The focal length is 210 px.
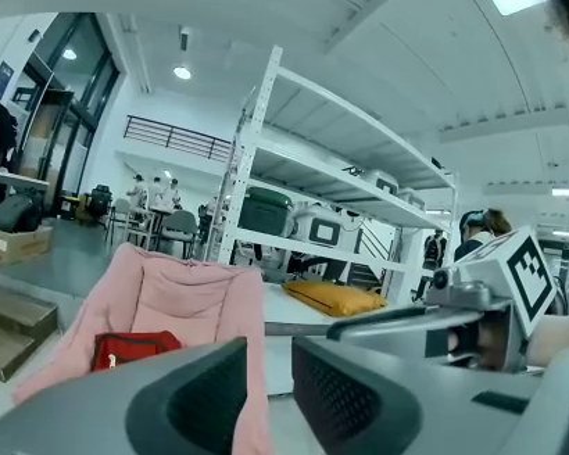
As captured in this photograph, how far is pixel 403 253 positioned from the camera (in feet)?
6.85

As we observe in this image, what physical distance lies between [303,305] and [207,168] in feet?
18.73

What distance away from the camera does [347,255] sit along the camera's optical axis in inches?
43.35

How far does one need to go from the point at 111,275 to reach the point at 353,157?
6.151ft

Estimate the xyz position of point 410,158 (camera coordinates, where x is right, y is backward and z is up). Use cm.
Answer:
(97.7, -147.8, 53.5)

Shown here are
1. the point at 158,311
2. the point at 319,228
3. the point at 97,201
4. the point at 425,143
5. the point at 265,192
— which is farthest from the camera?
the point at 97,201

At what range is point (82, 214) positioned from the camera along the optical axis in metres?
3.50

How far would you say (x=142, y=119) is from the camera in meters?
5.14

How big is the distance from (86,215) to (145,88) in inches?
168.66

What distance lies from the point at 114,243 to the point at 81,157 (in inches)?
117.50

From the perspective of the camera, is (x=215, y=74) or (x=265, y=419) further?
(x=215, y=74)

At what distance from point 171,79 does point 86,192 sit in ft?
12.90

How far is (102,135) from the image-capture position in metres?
3.97

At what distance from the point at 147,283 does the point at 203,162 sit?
19.294ft

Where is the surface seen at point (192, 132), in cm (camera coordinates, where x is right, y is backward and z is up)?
(-275.2, -569.9, 291.4)

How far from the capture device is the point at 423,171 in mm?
1595

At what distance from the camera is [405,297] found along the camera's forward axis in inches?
82.01

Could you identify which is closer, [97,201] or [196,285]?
[196,285]

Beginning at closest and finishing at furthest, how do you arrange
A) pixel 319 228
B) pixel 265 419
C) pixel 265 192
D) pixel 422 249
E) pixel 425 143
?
1. pixel 265 419
2. pixel 265 192
3. pixel 319 228
4. pixel 422 249
5. pixel 425 143

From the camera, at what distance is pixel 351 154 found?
172.0 cm

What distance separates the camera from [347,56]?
1.66 m

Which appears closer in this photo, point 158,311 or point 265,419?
point 265,419

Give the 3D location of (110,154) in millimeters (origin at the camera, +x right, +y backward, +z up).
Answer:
(-4828, -4615, 2104)
